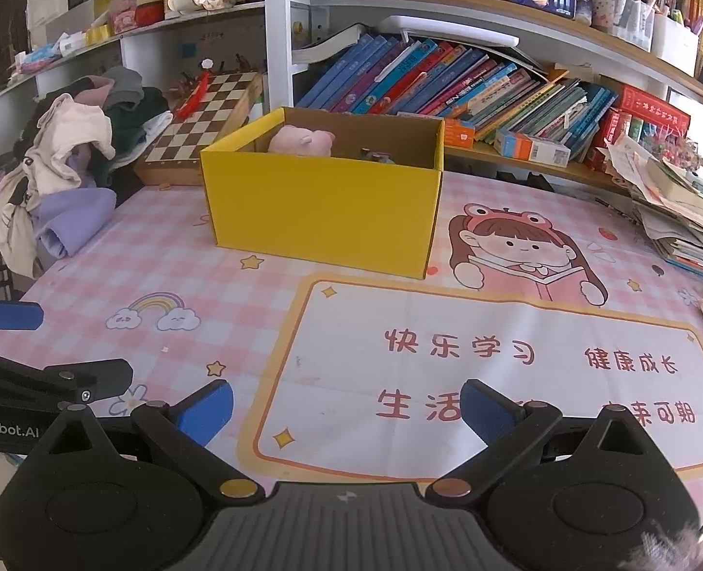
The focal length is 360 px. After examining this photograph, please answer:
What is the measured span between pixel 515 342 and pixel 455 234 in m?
0.181

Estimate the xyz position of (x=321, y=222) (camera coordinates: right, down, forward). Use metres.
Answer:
(-0.029, -0.061, 0.349)

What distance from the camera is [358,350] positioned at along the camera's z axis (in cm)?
29.3

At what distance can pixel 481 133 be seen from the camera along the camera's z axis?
628 mm

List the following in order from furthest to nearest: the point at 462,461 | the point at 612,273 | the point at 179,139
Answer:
the point at 179,139, the point at 612,273, the point at 462,461

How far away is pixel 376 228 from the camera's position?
33.9 cm

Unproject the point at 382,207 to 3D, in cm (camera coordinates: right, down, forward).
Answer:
(2.8, -7.1, 32.4)

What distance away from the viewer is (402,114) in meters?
0.626

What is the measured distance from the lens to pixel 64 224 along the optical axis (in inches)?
14.75

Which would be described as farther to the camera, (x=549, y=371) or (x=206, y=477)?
(x=549, y=371)

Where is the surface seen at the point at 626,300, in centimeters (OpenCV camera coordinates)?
(34.2, 1.5, 35.4)

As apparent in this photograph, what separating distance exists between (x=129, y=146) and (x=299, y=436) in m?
0.575

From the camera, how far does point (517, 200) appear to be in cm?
54.0

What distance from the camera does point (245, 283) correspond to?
0.355 metres

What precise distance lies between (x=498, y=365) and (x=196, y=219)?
40.7 cm

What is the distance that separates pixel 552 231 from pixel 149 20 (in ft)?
2.921

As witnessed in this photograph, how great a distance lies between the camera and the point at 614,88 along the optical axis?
529 mm

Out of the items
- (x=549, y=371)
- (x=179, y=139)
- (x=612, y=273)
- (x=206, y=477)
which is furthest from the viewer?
(x=179, y=139)

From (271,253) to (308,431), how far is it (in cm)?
21.4

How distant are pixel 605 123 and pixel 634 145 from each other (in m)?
0.079

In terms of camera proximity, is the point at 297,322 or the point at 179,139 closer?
the point at 297,322

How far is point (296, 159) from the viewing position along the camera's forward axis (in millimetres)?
311

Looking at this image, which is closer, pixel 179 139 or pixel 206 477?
pixel 206 477
